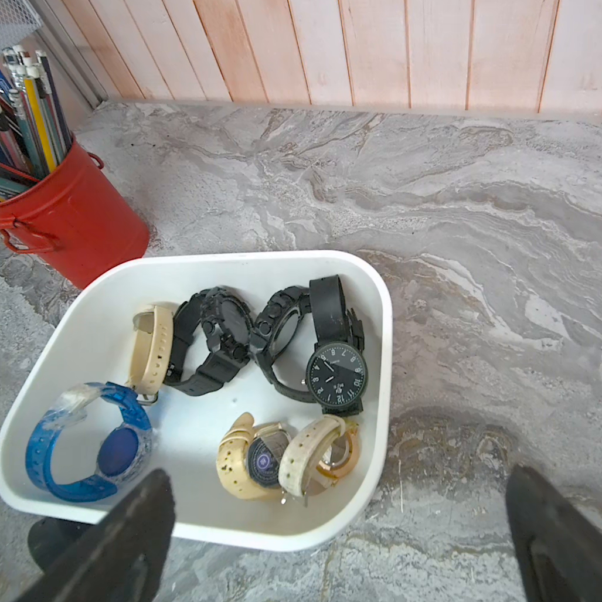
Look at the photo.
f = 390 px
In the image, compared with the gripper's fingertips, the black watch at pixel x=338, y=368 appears higher.
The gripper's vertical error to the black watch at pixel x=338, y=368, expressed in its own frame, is 0.082m down.
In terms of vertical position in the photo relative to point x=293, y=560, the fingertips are further up.
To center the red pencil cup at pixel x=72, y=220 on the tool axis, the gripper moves 0.244m to the left and 0.033m down.
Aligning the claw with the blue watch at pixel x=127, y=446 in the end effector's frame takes 0.155m to the left and 0.143m down.
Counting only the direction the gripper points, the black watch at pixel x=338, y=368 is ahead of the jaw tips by 0.140m.
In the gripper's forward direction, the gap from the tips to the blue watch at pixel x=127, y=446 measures 0.133m.
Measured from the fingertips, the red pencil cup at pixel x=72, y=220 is 0.362m away.
